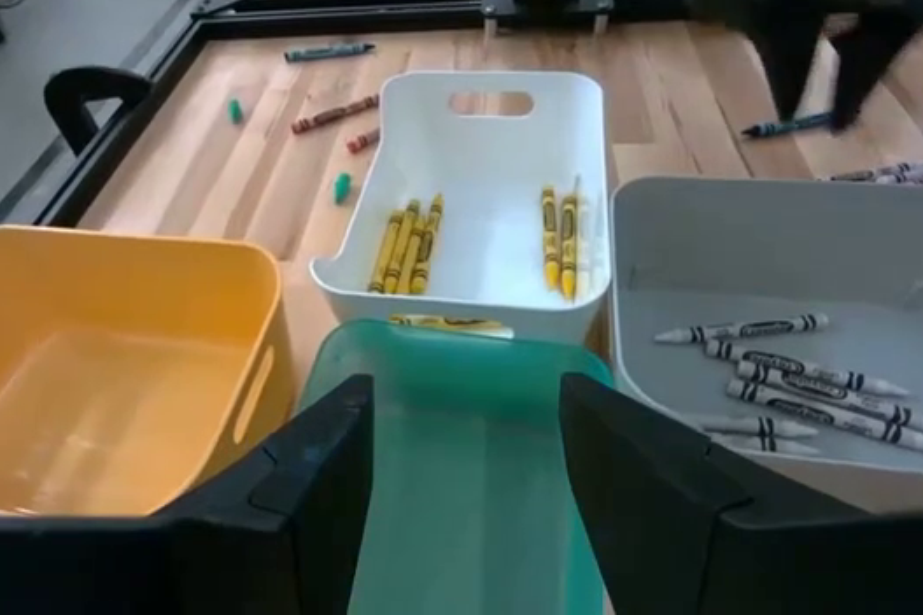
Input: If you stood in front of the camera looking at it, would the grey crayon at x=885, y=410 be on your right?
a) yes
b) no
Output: b) no
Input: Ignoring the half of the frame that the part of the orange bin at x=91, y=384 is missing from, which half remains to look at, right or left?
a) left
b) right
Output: a) left
